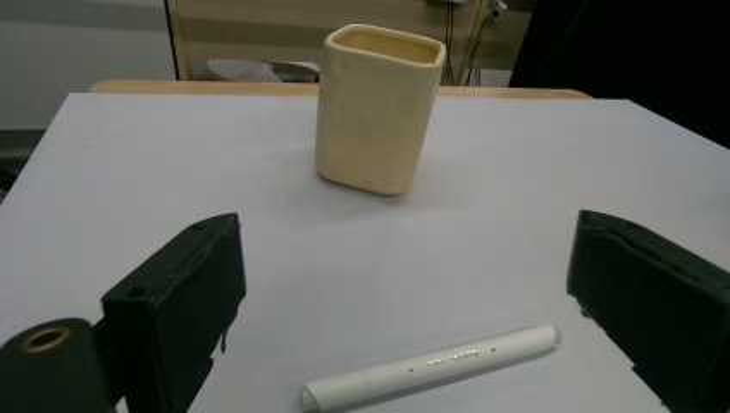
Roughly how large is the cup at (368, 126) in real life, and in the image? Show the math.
True size ≈ 12.9 cm
Edge pixels: (355, 186), (389, 30)
Apparent size = √((389 - 355)² + (186 - 30)²) = 160 px
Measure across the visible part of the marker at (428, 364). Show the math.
True size ≈ 1.4 cm
Edge pixels: (426, 353), (433, 381)
Apparent size = √((433 - 426)² + (381 - 353)²) = 29 px
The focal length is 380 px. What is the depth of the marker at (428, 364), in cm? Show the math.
Distance from the camera = focal length · true size / apparent size = 380 · 1.4 / 29 = 18.3 cm
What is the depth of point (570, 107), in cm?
57.5
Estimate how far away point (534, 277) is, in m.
0.26
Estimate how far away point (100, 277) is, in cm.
20.9
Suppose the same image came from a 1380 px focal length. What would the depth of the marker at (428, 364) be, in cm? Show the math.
Distance from the camera = focal length · true size / apparent size = 1380 · 1.4 / 29 = 66.6 cm
